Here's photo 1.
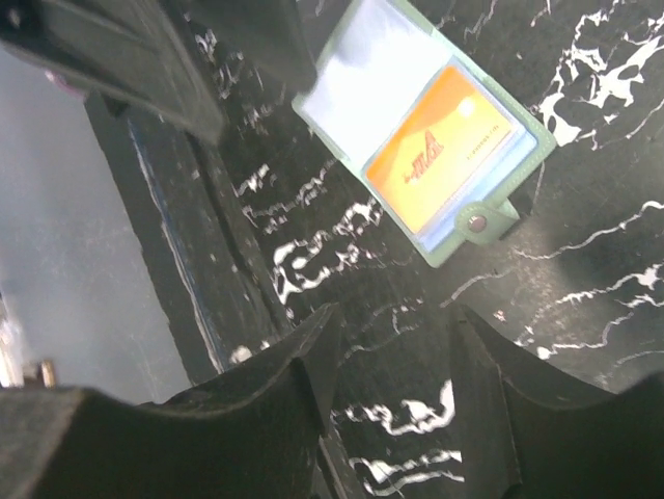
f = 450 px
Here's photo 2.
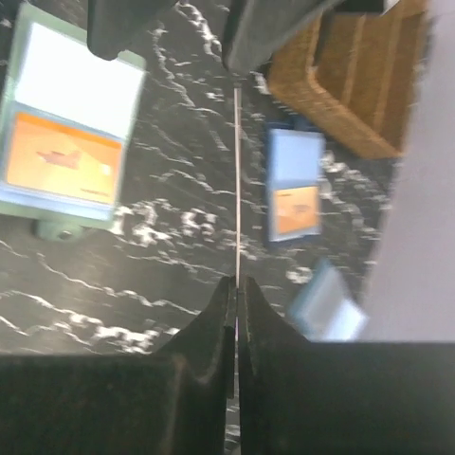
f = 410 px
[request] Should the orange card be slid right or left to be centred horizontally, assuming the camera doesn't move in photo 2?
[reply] right
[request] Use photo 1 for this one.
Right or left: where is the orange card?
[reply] right
